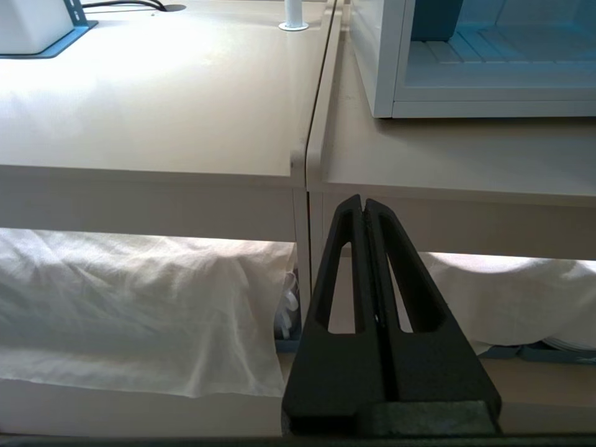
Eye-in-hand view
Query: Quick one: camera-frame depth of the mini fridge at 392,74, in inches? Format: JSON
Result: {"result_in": 17.4}
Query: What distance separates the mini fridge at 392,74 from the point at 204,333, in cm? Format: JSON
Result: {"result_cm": 55.8}
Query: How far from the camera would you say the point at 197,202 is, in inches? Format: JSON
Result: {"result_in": 18.1}
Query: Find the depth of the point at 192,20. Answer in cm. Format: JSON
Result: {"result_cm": 81.9}
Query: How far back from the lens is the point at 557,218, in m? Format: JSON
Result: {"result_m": 0.405}
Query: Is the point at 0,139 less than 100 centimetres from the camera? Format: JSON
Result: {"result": true}
